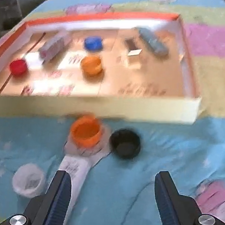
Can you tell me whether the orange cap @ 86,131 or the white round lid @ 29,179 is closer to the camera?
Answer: the white round lid
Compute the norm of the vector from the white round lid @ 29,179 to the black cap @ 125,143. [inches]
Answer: 3.8 inches
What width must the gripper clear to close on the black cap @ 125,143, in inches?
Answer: 1.1 inches
